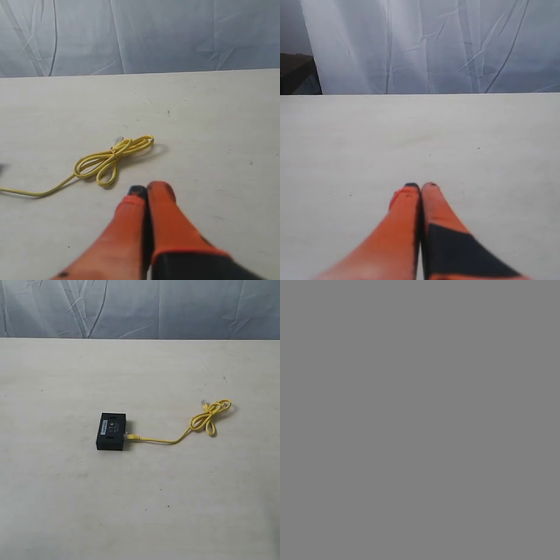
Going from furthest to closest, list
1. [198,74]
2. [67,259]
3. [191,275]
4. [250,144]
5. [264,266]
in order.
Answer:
[198,74] > [250,144] > [67,259] > [264,266] > [191,275]

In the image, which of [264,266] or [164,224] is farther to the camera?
[264,266]

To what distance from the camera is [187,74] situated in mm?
645

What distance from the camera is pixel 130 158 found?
0.431 metres

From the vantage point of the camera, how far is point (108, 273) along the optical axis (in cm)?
6.4

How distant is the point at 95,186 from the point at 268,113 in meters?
0.298

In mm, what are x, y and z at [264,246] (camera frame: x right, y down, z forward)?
(121, 103, 294)

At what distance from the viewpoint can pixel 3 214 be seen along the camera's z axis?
0.375 metres

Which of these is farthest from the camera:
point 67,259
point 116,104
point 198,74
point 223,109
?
point 198,74

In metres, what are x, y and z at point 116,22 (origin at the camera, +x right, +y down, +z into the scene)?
(-0.060, -0.292, 0.736)

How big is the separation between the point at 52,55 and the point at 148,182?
58.9 centimetres

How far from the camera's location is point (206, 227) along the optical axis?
32.0 centimetres

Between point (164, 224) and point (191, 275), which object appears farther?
point (164, 224)

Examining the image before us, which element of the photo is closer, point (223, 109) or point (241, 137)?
point (241, 137)

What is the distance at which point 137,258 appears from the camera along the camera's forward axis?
2.79 inches

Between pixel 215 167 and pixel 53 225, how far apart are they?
0.691ft

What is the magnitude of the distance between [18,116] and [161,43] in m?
0.380

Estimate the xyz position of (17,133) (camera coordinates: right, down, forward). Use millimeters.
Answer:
(-213, -11, 528)

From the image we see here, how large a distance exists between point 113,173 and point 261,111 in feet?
0.868

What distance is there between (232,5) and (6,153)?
546 mm

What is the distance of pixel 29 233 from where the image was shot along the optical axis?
0.346 metres

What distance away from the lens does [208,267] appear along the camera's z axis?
0.065 metres

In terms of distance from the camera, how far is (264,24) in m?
0.651
